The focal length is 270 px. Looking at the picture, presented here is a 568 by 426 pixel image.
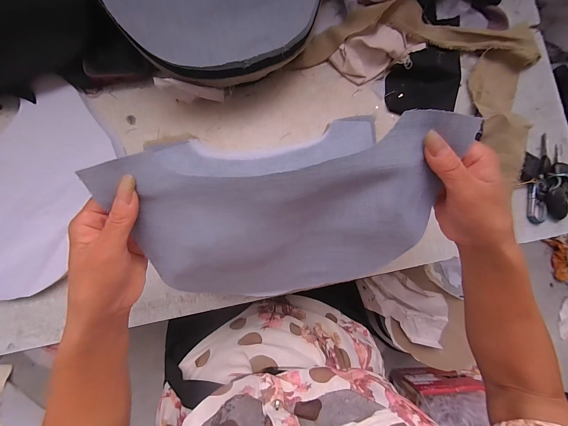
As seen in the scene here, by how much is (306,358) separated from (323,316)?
10.0 centimetres

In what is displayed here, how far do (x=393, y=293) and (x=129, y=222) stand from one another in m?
0.61

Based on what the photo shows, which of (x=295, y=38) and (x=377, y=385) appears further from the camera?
(x=295, y=38)

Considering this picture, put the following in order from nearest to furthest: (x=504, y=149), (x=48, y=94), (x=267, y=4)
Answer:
1. (x=267, y=4)
2. (x=48, y=94)
3. (x=504, y=149)

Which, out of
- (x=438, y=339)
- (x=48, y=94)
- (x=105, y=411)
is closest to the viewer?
(x=105, y=411)

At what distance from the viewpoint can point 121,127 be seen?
363mm

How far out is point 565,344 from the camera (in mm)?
837

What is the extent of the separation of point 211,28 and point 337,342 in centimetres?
44.9

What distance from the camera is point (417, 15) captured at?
38.4 cm

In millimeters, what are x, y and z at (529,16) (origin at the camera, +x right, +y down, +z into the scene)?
(401, -320, 438)

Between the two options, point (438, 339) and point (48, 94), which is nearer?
point (48, 94)

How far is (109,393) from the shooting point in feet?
0.79

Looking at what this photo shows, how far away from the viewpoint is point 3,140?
343 millimetres

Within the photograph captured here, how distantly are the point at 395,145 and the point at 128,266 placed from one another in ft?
0.78

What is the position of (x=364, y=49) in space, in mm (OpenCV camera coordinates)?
(118, -238, 393)

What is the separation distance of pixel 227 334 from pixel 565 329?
107.0cm

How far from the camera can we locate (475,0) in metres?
0.42

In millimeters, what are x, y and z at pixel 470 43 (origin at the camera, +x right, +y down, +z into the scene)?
(284, -259, 410)

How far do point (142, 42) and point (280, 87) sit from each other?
179 mm

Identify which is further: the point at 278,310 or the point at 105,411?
the point at 278,310

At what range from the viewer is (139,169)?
0.21 meters

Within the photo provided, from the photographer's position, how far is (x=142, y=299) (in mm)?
345

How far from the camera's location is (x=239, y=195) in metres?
0.23
